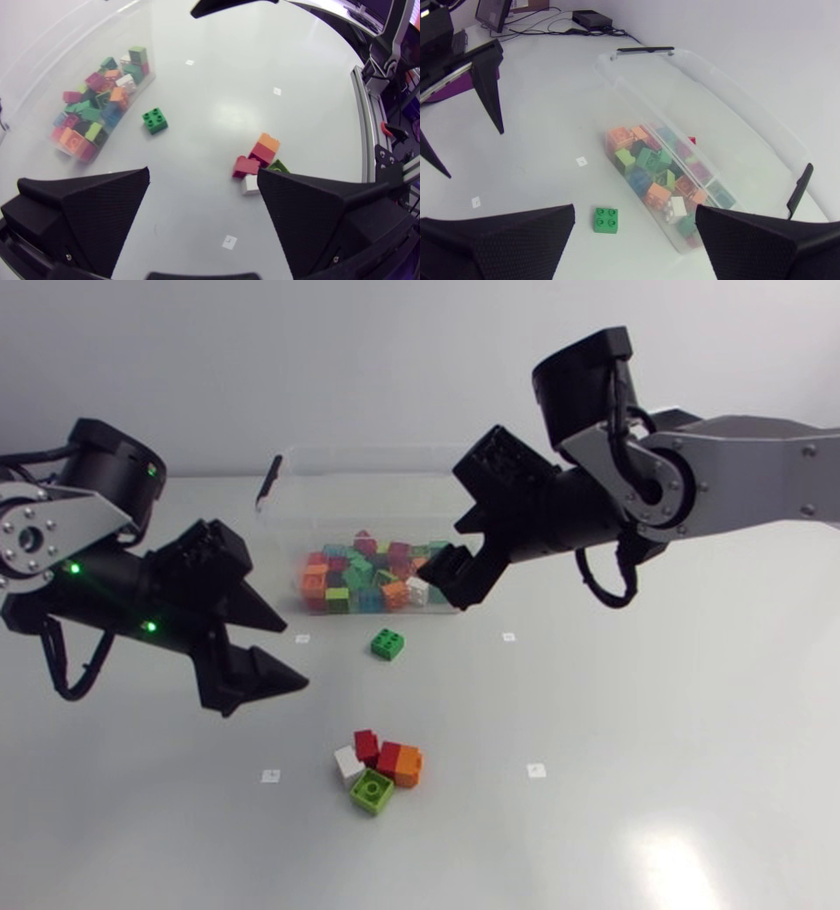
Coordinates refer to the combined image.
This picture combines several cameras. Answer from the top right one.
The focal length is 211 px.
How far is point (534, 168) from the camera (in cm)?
32.3
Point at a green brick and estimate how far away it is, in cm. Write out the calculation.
Pixel: (607, 220)
Edge pixels: (592, 220), (618, 220)
Span in pixels = 618 - 592 = 26 px
Actual span: about 3.4 cm
Distance = focal length * actual span / span in pixels = 211 * 3.4 / 26 = 27.6 cm
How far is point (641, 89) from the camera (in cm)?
33.2
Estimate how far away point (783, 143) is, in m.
0.248
